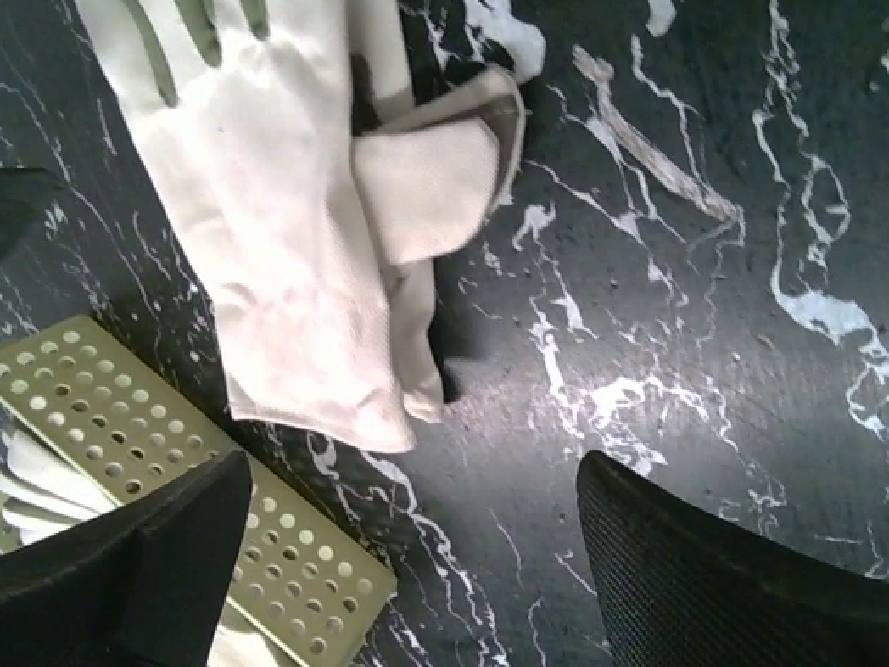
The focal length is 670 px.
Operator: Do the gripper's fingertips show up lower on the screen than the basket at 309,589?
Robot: No.
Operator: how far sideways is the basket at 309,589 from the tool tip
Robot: Around 6.2 cm to the left.
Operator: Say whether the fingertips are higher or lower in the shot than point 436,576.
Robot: In the shot, the fingertips appear higher than point 436,576.
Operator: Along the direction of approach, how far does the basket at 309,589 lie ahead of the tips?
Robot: Roughly 6.8 cm ahead of the tips.
